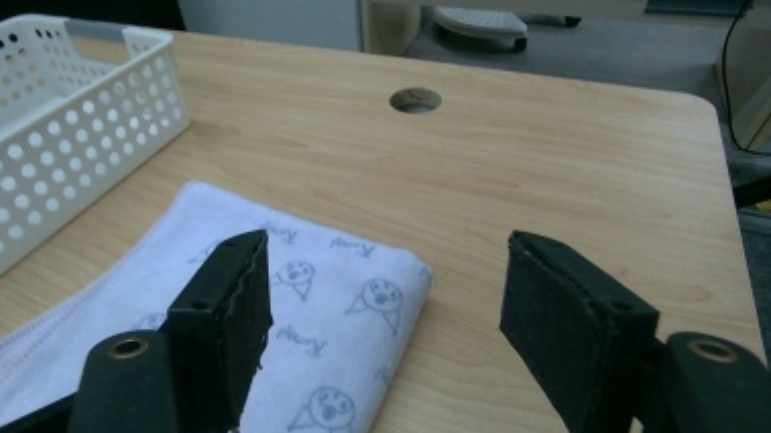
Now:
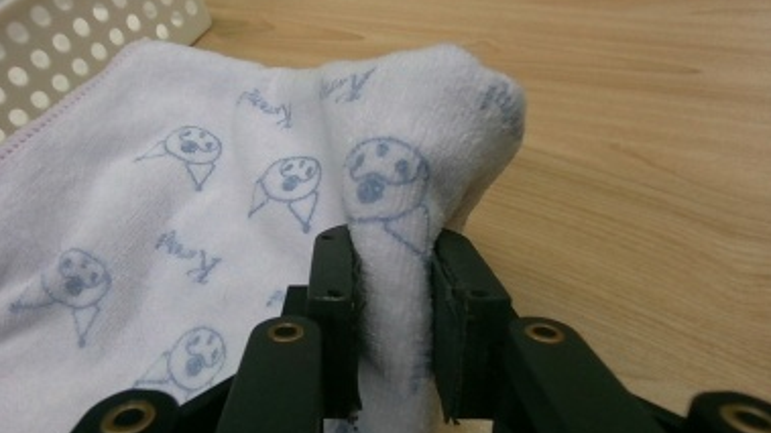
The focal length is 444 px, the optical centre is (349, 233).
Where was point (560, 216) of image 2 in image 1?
[432, 271]
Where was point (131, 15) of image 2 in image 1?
[133, 117]
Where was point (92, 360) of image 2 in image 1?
hidden
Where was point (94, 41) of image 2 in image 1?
[103, 136]
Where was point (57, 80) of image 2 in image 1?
[74, 162]
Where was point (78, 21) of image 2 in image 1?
[96, 121]
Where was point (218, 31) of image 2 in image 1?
[195, 131]
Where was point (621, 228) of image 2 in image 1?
[468, 279]
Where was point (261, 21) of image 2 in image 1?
[230, 126]
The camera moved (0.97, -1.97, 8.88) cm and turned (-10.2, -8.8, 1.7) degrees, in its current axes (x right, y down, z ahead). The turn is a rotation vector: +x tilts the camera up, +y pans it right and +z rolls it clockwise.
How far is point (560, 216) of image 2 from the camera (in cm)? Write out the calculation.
In image 1: (432, 271)
Lens distortion: small
Corrected for the turn = (432, 271) rotated by (10.2, 8.8, -1.7) degrees = (506, 188)
Disparity in x = 506 - 560 = -54 px
Pixels from centre = 506 - 349 = 157 px
Depth = (focal length · move right - pixels from centre · move ahead) / disparity = (444 · 0.97 - 157 · 8.88) / (-54) = (430.68 - 1394.16) / (-54) = -963.48 / (-54) = 17.8 cm
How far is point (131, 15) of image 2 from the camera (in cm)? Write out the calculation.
In image 1: (133, 117)
Lens distortion: small
Corrected for the turn = (133, 117) rotated by (10.2, 8.8, -1.7) degrees = (197, 43)
Disparity in x = 197 - 131 = 66 px
Pixels from centre = 197 - 349 = -152 px
Depth = (focal length · move right - pixels from centre · move ahead) / disparity = (444 · 0.97 - (-152) · 8.88) / 66 = (430.68 - (-1349.76)) / 66 = 1780.44 / 66 = 27.0 cm
